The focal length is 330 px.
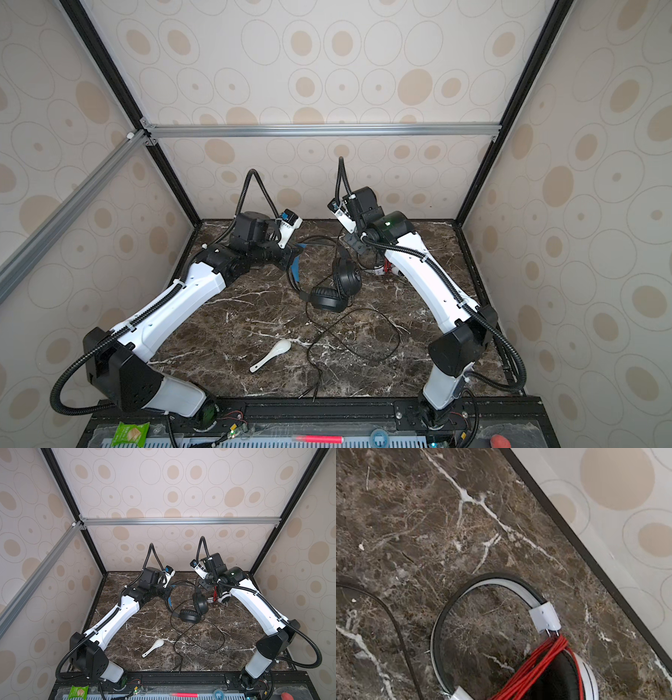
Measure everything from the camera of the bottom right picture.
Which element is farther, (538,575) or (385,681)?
(538,575)

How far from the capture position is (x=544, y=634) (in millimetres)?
467

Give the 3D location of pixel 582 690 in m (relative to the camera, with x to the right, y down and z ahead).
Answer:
(0.086, 0.120, 0.359)

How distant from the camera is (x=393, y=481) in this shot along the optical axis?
15.52 inches

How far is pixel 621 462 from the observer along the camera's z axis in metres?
0.44

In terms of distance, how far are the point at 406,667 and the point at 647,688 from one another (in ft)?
1.35

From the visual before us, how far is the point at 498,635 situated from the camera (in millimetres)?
432

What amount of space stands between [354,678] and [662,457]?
425 mm

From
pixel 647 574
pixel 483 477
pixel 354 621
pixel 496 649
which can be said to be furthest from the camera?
pixel 647 574

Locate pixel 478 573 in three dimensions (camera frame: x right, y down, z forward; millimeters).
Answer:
(-34, 0, 431)

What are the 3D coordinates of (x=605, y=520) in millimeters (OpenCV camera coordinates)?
(158, -76, 515)

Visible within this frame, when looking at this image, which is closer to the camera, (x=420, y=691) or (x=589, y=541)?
(x=420, y=691)

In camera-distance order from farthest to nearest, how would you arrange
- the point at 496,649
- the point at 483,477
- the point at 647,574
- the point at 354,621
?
the point at 647,574 > the point at 483,477 > the point at 496,649 > the point at 354,621

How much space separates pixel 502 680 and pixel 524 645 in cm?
5.5

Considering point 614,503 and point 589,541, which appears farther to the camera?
point 589,541

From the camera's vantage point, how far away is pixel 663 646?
622 mm

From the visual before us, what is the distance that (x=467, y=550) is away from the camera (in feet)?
1.41

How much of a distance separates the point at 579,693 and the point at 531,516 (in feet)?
0.81

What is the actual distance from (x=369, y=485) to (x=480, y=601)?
7.35 inches

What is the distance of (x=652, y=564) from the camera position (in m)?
0.52

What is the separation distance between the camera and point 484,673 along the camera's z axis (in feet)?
1.35

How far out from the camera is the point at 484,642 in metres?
0.42

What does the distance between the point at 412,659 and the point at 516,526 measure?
223 mm
